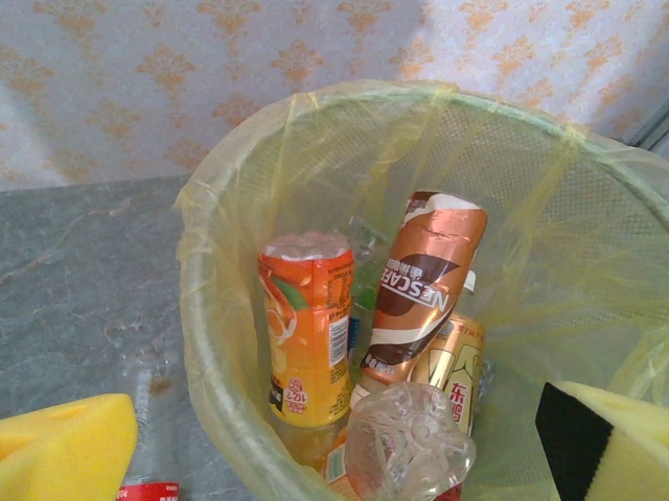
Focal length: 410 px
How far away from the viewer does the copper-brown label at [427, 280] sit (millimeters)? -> About 269 mm from the camera.
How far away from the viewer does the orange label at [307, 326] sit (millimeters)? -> About 261 mm from the camera.
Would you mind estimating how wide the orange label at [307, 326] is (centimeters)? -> Roughly 5.1 cm.
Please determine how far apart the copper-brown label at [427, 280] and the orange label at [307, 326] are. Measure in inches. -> About 3.3 in, straight-line.
